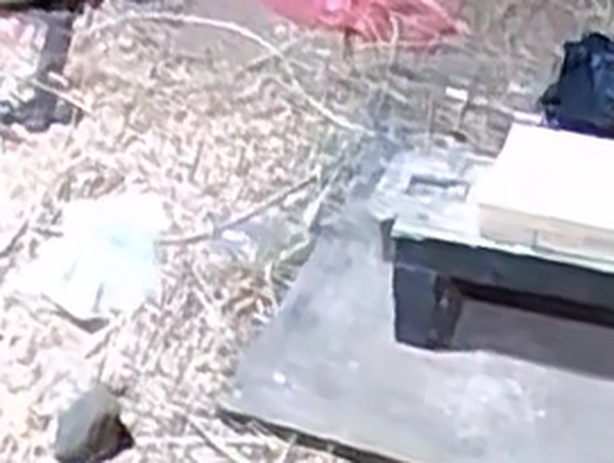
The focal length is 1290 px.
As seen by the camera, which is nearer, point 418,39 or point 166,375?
point 166,375

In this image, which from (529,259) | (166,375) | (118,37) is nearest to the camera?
(529,259)

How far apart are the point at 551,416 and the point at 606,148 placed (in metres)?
0.236

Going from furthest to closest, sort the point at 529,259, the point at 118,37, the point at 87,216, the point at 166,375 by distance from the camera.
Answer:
1. the point at 118,37
2. the point at 87,216
3. the point at 166,375
4. the point at 529,259

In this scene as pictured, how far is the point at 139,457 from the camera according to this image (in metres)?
1.091

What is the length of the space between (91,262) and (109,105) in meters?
0.294

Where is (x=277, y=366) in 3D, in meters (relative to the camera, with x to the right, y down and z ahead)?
(-0.026, 0.121, 1.167)

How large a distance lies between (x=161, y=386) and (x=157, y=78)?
46.4 centimetres

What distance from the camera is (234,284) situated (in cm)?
124.2

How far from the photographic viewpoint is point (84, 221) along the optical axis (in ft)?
4.263

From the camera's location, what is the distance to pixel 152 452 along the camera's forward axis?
43.23 inches

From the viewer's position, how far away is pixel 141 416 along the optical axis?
1.134 m

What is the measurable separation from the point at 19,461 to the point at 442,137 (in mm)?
569

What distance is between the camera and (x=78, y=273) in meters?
1.229

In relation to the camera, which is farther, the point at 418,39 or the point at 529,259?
the point at 418,39

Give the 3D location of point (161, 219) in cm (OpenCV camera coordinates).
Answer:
(-14.7, -1.3, 132.6)

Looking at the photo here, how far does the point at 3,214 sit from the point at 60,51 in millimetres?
281

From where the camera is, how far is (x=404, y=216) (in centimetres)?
110.4

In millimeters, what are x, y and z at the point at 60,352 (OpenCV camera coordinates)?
(-221, 109, 1179)

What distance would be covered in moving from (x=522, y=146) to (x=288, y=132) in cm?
33.3

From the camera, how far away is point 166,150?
4.591 ft

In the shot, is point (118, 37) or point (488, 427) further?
point (118, 37)

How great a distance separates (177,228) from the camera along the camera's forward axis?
4.312ft
